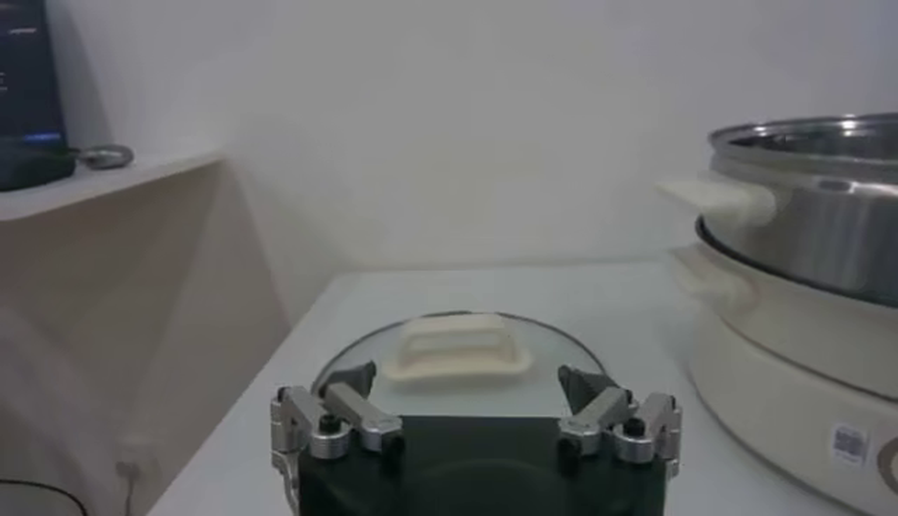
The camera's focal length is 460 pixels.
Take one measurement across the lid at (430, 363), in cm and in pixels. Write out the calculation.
Real size: about 28.0 cm
Opposite edges: (332, 362), (601, 365)
Apparent size = sqrt((601 - 332)^2 + (365 - 362)^2) = 269 px
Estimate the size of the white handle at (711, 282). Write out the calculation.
Real size: about 7.3 cm
Opposite edges: (670, 252), (748, 309)
Apparent size = sqrt((748 - 670)^2 + (309 - 252)^2) = 97 px
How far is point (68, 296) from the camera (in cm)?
81.7
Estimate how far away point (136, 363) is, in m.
0.858
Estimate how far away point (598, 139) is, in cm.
65.1
